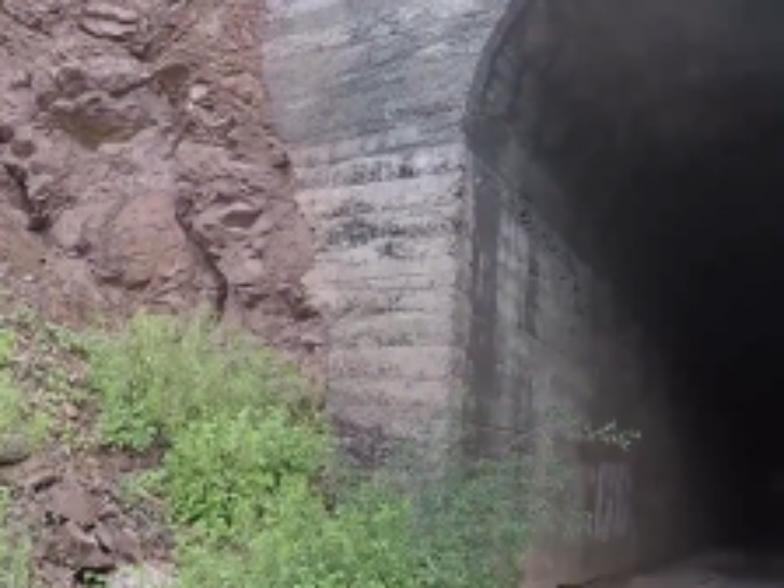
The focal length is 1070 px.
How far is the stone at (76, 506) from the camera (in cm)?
483.2
